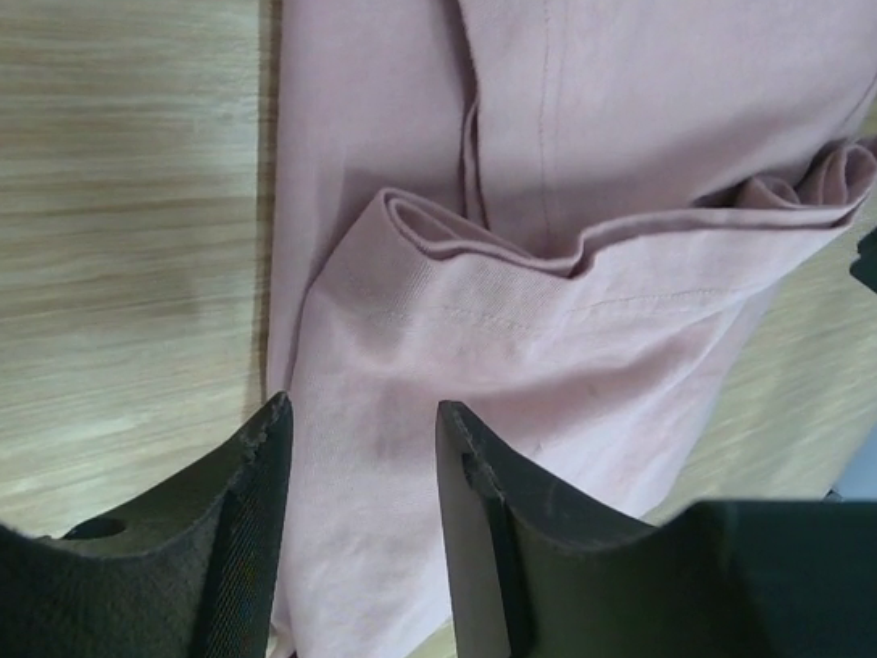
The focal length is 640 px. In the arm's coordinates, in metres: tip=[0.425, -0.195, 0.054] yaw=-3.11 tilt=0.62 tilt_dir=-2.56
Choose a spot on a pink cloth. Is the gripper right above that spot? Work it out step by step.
Pink cloth: at (553, 187)
Where the gripper would land: (319, 354)
Gap right in the picture ≈ 0.074 m
Gap up in the picture ≈ 0.033 m
Picture right, in the arm's axes = (cos(yaw), sin(yaw)) = (cos(-3.11), sin(-3.11)) = (-1.000, -0.032)
Picture up, in the arm's axes = (-sin(yaw), cos(yaw)) = (0.032, -1.000)
Move = gap right · picture right + gap up · picture up = 0.074 · (-1.000, -0.032) + 0.033 · (0.032, -1.000) = (-0.073, -0.035) m
Target = tip + move = (0.425, -0.195) + (-0.073, -0.035) = (0.352, -0.230) m
Distance to move = √((-0.073)² + (-0.035)²) = 0.081 m
Lined up (within 0.02 m)? 0.081 ≥ 0.02, so no
